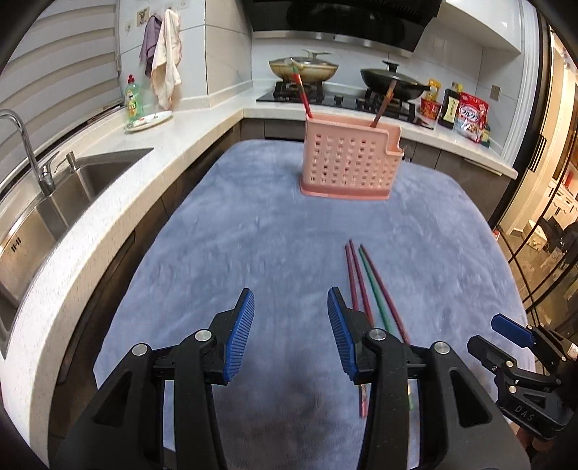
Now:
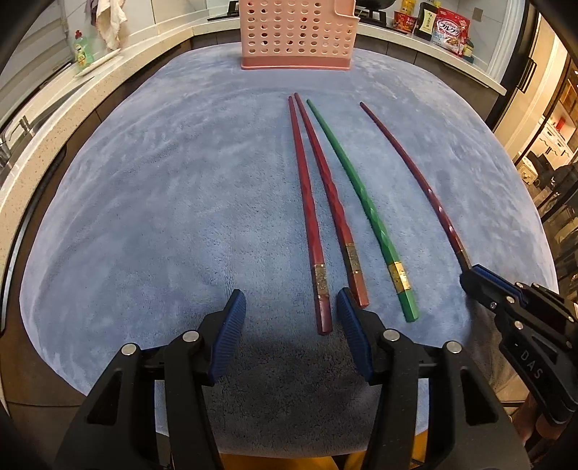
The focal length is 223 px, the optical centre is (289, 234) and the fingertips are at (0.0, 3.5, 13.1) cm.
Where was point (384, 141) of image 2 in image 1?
[410, 290]
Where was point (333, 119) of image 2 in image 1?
[377, 270]
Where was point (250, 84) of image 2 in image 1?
[313, 221]
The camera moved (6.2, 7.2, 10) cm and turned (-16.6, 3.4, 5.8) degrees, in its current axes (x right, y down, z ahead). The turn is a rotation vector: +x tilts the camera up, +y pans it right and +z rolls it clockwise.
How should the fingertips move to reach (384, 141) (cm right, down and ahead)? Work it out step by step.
In image 1: (410, 290)
Lens distortion: too large to triangulate
Depth by eye ≈ 19.6 cm
Right of the camera ≈ 9.6 cm
Down from the camera ≈ -9.4 cm
From the fingertips = (right, down, depth) - fingertips = (9.6, -9.4, 19.6) - (0.0, 3.5, 13.1) = (9.6, -12.9, 6.5) cm
Between the fingers? no
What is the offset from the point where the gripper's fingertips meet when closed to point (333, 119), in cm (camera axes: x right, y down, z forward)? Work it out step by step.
In image 1: (377, 270)
Lens distortion: too large to triangulate
Depth by eye ≈ 20.8 cm
Right of the camera ≈ 4.6 cm
Down from the camera ≈ -12.1 cm
From the fingertips = (right, down, depth) - fingertips = (4.6, -12.1, 20.8) - (0.0, 3.5, 13.1) = (4.6, -15.6, 7.7) cm
Between the fingers? no
